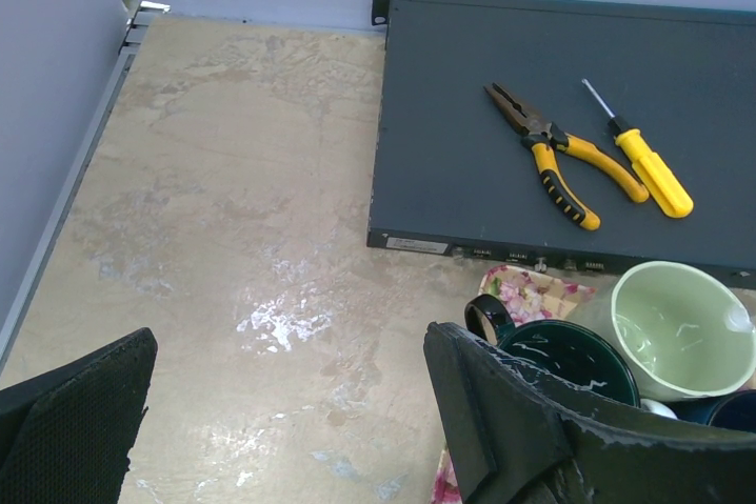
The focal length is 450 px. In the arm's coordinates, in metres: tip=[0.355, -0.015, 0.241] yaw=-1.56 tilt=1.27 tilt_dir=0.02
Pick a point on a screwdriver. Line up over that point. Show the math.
Screwdriver: at (673, 199)
Where the gripper would land: (318, 413)
Offset right in the picture ≈ 0.281 m
Offset up in the picture ≈ 0.150 m
Picture right, in the arm's axes = (cos(yaw), sin(yaw)) = (cos(-1.56), sin(-1.56)) = (0.011, -1.000)
Picture up, in the arm's axes = (-sin(yaw), cos(yaw)) = (1.000, 0.011)
Move = offset right · picture right + offset up · picture up = 0.281 · (0.011, -1.000) + 0.150 · (1.000, 0.011) = (0.153, -0.279) m
Goal = tip + move = (0.355, -0.015) + (0.153, -0.279) = (0.508, -0.294) m
Distance to move = √(0.153² + (-0.279)²) = 0.318 m
Lined up already (within 0.02 m)? 0.318 ≥ 0.02, so no
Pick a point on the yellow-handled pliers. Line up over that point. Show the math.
Yellow-handled pliers: at (545, 139)
Where the gripper would land: (318, 413)
Offset right in the picture ≈ 0.195 m
Offset up in the picture ≈ 0.213 m
Picture right, in the arm's axes = (cos(yaw), sin(yaw)) = (cos(-1.56), sin(-1.56)) = (0.011, -1.000)
Picture up, in the arm's axes = (-sin(yaw), cos(yaw)) = (1.000, 0.011)
Move = offset right · picture right + offset up · picture up = 0.195 · (0.011, -1.000) + 0.213 · (1.000, 0.011) = (0.215, -0.193) m
Goal = tip + move = (0.355, -0.015) + (0.215, -0.193) = (0.570, -0.208) m
Distance to move = √(0.215² + (-0.193)²) = 0.289 m
Lined up already (within 0.02 m)? 0.289 ≥ 0.02, so no
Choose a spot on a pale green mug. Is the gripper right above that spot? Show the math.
Pale green mug: at (670, 316)
Where the gripper would land: (318, 413)
Offset right in the picture ≈ 0.257 m
Offset up in the picture ≈ 0.058 m
Picture right, in the arm's axes = (cos(yaw), sin(yaw)) = (cos(-1.56), sin(-1.56)) = (0.011, -1.000)
Picture up, in the arm's axes = (-sin(yaw), cos(yaw)) = (1.000, 0.011)
Move = offset right · picture right + offset up · picture up = 0.257 · (0.011, -1.000) + 0.058 · (1.000, 0.011) = (0.061, -0.256) m
Goal = tip + move = (0.355, -0.015) + (0.061, -0.256) = (0.416, -0.271) m
Distance to move = √(0.061² + (-0.256)²) = 0.263 m
Lined up (within 0.02 m)? 0.263 ≥ 0.02, so no
